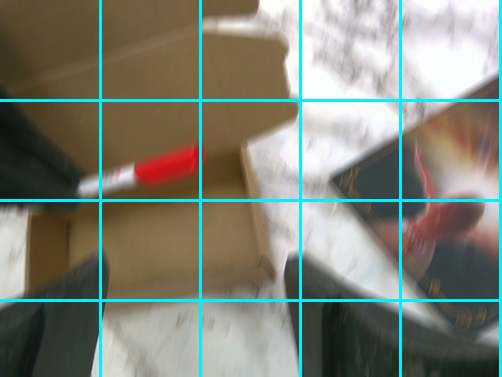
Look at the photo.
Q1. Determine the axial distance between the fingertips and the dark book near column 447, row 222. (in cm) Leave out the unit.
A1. 8.9

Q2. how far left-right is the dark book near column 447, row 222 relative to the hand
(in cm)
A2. right 17.1

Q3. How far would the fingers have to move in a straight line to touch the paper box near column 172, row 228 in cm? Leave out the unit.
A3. 19.6

